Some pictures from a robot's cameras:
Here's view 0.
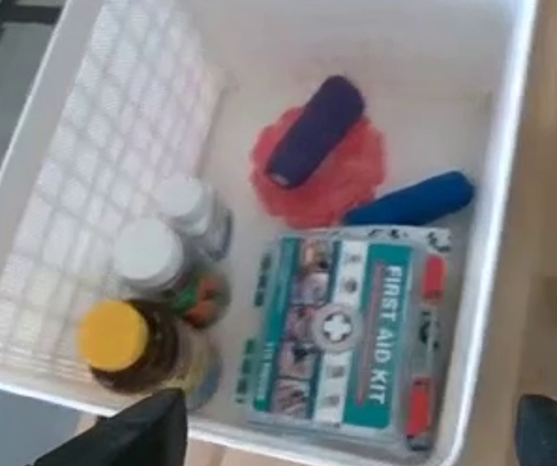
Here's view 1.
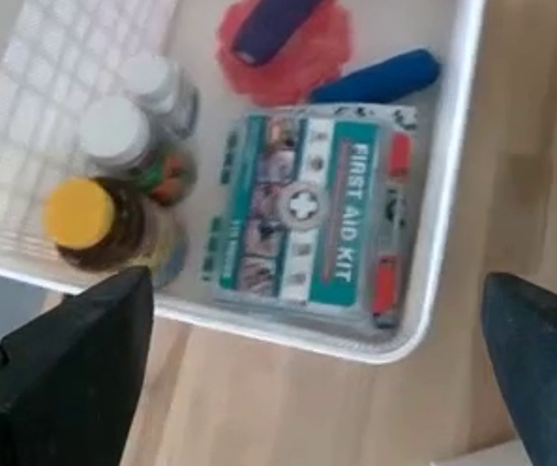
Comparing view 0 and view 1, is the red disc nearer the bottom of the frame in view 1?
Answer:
no
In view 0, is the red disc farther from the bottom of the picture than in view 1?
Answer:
no
